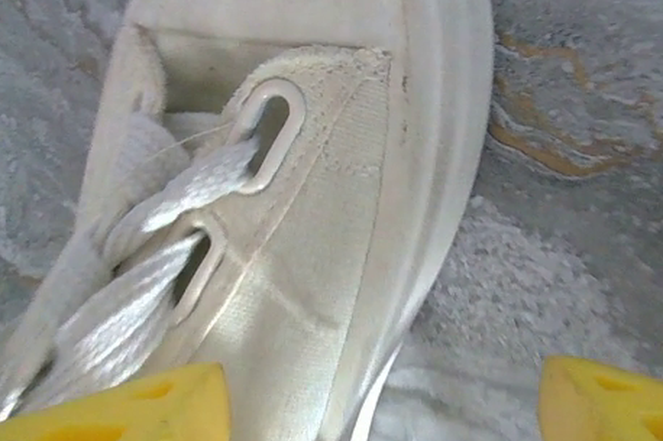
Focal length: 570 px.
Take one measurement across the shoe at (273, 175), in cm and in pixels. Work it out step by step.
Physical span ~ 8.9 cm
Edges: (97, 115), (451, 237)
Apparent span = sqrt((451 - 97)**2 + (237 - 115)**2) = 374 px
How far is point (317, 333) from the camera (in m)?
0.111
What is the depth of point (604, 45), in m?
0.134
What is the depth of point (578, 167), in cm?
13.6
